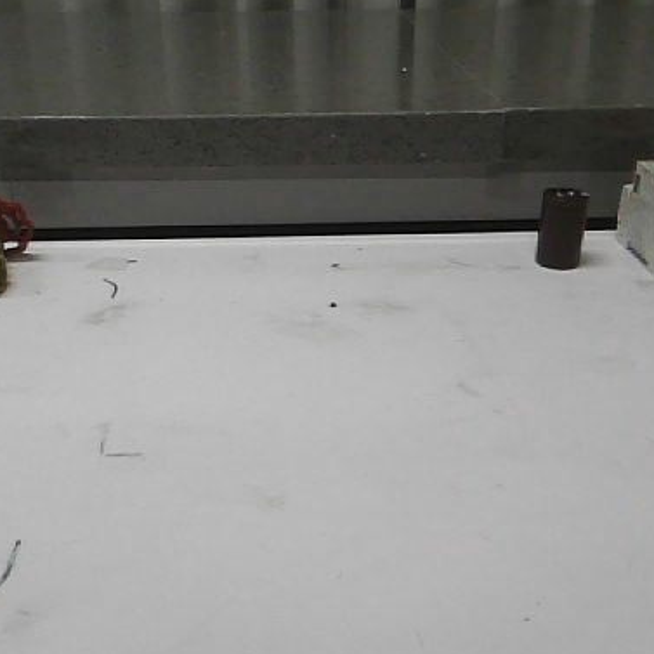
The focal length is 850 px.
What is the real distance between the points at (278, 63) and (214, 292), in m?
0.84
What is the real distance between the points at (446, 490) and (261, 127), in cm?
33.5
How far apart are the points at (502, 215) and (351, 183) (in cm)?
12.1
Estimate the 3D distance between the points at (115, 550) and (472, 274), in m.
0.34
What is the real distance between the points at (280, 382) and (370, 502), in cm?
11.2
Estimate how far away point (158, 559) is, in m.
0.34
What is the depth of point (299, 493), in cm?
37.6
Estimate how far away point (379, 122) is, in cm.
61.8
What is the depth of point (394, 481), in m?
0.38
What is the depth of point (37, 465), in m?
0.40
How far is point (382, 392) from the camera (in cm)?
45.1
